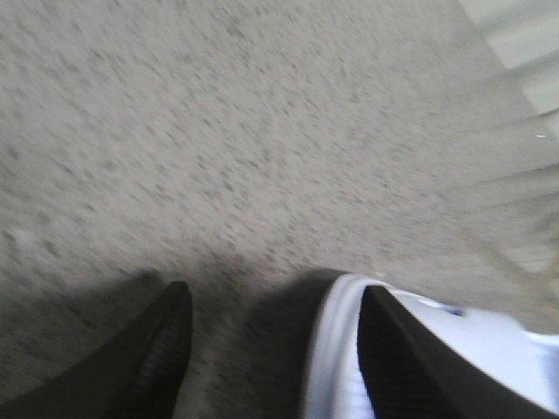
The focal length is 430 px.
What's the depth to point <378, 99> (m)? Number only. -> 0.270
What's the depth to point <138, 83> (m)? Number only. -> 0.145
What's the depth to point <425, 374> (m)? Number only. -> 0.074
What's the depth to point <55, 96> (m)? Number only. -> 0.124
What's the depth to point <293, 221> (m)? Number only. -> 0.188
What's the depth to point <493, 380> (m)? Number only. -> 0.074
Give me the range from the camera to point <279, 378>. (in m) Number only. -> 0.162
Give an estimate of the distance between point <425, 374> and point <378, 99>. (in m) Number only. -> 0.219
